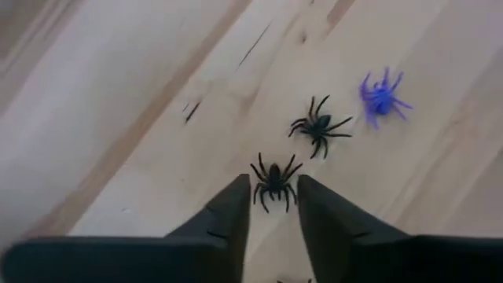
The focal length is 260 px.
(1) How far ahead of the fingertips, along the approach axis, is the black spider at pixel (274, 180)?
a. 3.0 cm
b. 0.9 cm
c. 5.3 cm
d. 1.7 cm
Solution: a. 3.0 cm
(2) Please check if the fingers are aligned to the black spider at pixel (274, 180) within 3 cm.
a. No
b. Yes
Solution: b. Yes
